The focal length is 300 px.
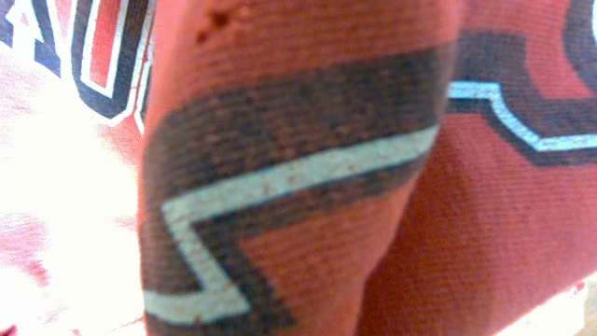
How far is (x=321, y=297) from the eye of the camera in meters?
0.05

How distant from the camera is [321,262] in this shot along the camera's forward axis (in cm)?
4.8

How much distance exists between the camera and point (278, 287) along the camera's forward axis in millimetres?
47

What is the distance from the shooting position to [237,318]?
4.7 centimetres
